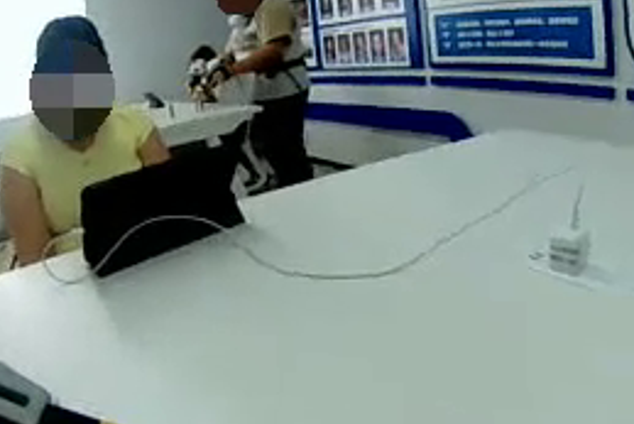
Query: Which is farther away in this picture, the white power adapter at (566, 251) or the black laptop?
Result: The black laptop
